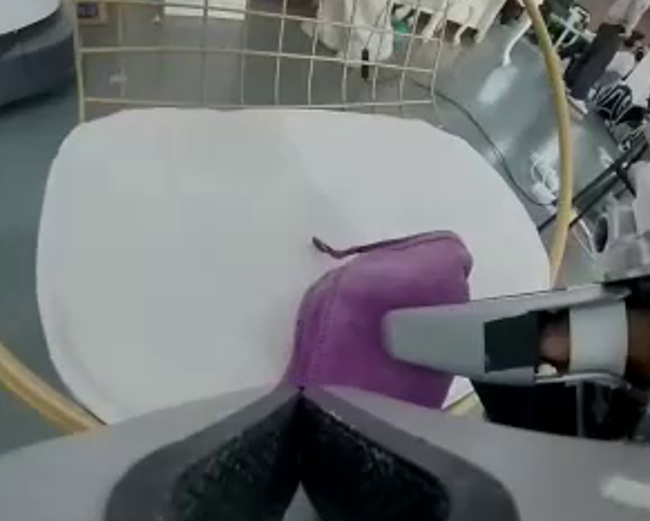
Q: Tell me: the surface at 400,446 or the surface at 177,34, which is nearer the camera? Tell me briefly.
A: That's the surface at 400,446.
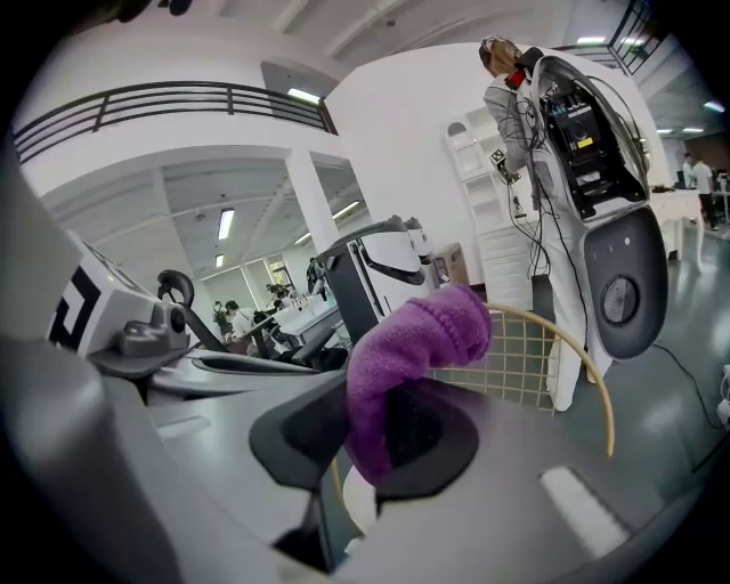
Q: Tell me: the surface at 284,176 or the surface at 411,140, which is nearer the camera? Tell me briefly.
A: That's the surface at 411,140.
